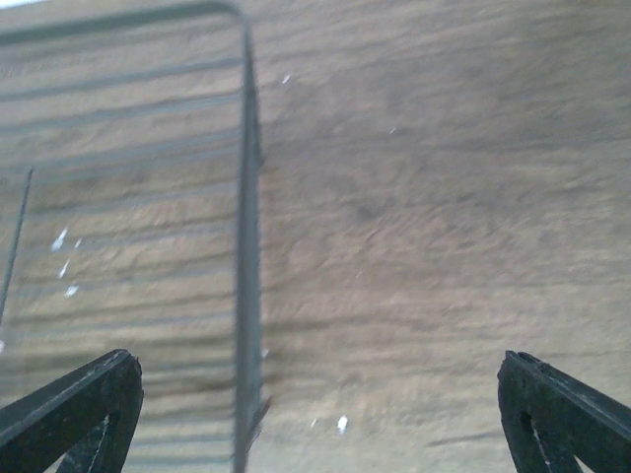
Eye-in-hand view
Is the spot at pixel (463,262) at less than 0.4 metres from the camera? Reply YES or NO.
YES.
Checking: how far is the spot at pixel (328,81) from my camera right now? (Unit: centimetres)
Approximately 32.2 centimetres.
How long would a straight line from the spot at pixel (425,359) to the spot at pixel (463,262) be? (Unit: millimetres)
The distance is about 69 millimetres.
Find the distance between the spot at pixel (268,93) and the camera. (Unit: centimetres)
32.7 centimetres.
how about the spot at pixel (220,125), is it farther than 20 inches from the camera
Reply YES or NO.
NO.
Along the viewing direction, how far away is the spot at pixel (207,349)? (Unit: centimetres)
Roughly 26.0 centimetres.
